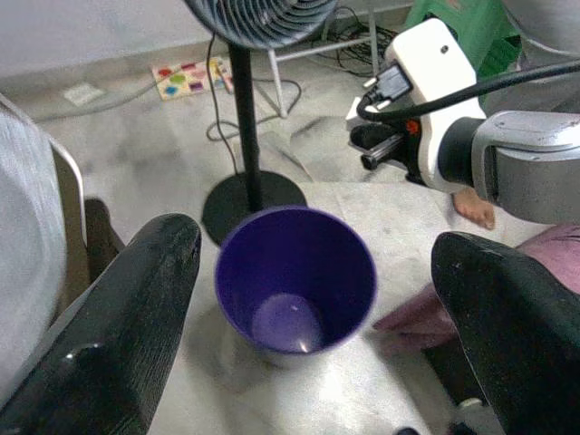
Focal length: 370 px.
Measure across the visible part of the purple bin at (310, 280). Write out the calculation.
True span ≈ 26.9 cm
Opposite edges: (216, 280), (375, 280)
Apparent span = 375 - 216 = 159 px
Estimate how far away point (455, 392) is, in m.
0.751
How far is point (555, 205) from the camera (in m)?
0.196
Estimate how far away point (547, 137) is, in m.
0.190
